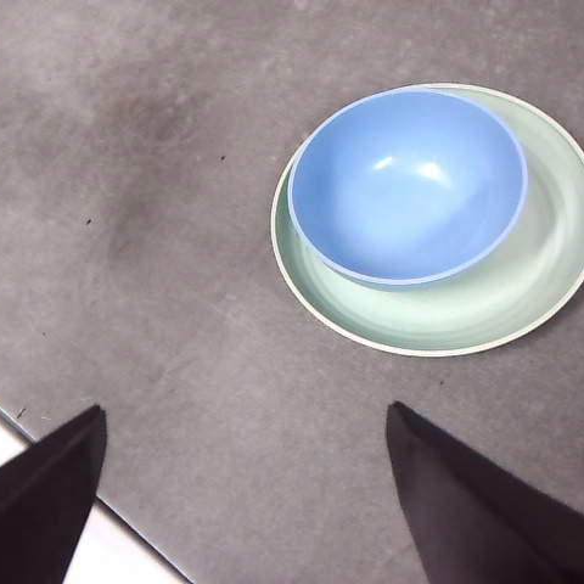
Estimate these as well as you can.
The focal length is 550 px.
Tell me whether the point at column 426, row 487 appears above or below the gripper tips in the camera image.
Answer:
Below.
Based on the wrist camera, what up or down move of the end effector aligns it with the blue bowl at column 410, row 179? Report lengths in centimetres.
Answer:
up 0.4
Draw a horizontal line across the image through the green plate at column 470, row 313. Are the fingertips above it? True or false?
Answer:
False.
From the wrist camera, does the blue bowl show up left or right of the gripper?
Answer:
right
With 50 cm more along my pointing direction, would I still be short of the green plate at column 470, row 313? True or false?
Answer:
False.
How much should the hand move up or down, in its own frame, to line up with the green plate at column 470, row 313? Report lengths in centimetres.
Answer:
down 6.4
